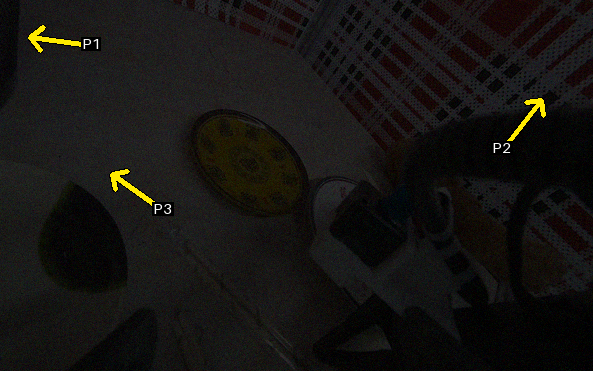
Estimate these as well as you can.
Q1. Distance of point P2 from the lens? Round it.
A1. 53 cm from the camera.

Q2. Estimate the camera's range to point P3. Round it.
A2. I'd say 20 cm.

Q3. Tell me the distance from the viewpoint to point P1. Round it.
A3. Around 24 cm.

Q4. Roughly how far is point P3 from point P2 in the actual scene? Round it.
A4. About 71 cm.

